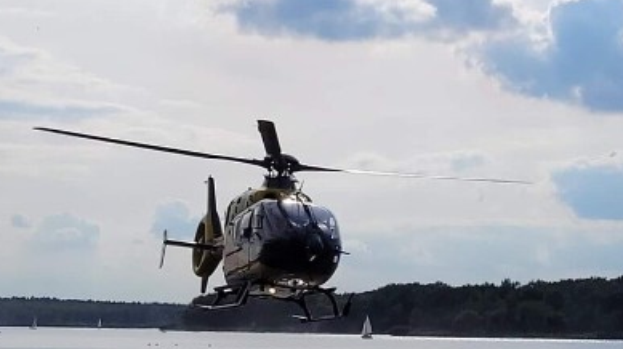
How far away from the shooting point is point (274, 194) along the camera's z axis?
40.3m

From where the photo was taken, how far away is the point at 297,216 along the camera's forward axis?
38869 mm

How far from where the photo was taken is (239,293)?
136 feet

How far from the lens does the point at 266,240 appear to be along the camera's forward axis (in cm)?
3884

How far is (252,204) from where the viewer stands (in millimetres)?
40585

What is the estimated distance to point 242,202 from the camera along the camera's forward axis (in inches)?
1641

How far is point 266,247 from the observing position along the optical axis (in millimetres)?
38769

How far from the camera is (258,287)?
40.9m

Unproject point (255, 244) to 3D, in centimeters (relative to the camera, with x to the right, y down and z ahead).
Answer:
(-149, 186, 3941)

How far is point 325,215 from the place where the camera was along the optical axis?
39720mm
